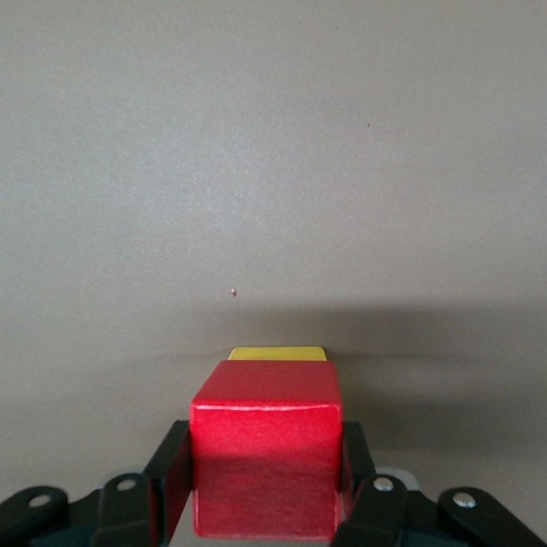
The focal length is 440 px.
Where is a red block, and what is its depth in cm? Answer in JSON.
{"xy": [263, 416], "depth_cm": 14.5}
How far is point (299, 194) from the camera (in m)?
0.233
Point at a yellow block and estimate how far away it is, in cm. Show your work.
Location: (304, 352)
Edge pixels: (230, 353), (325, 353)
Size in pixels = 325 - 230 = 95 px
True size ~ 4.8 cm
Distance = focal length * true size / size in pixels = 440 * 4.8 / 95 = 22.2 cm
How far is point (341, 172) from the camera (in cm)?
23.3
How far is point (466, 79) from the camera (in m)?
0.230
